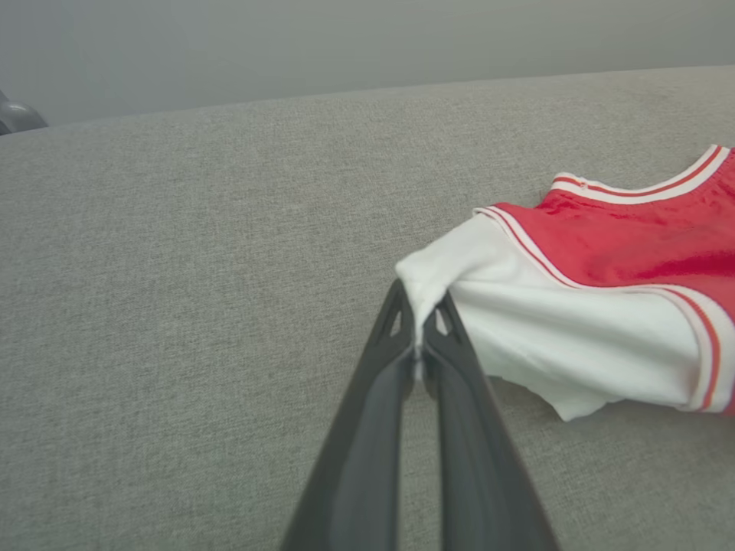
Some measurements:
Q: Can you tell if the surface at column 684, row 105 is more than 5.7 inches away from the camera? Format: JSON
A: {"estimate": true}
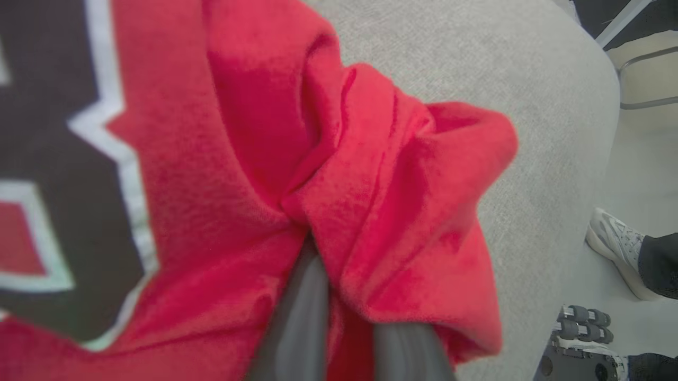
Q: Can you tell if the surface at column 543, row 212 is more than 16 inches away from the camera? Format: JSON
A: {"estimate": false}
